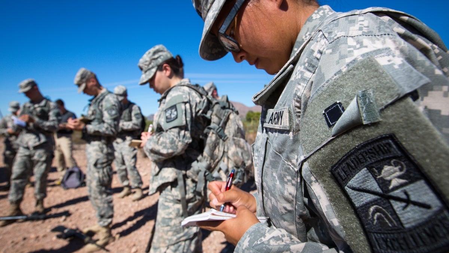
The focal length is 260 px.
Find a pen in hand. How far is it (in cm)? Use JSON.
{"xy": [228, 185], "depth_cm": 50.1}
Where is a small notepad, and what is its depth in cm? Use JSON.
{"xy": [211, 217], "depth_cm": 41.8}
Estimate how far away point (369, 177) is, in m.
0.259
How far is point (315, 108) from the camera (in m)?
0.285
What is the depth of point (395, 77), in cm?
24.9
